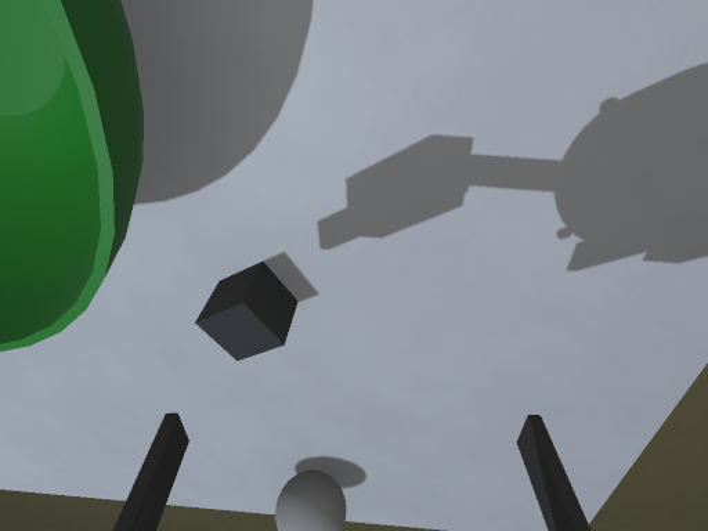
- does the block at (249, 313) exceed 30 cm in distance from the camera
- nope
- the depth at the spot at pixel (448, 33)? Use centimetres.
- 11.9 cm
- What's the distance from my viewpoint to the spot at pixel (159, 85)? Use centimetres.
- 13.8 cm
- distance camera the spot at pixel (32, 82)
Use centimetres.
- 13.8 cm
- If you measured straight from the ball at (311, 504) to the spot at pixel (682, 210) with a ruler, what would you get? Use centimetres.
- 26.9 cm
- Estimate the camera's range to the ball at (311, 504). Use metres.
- 0.272 m
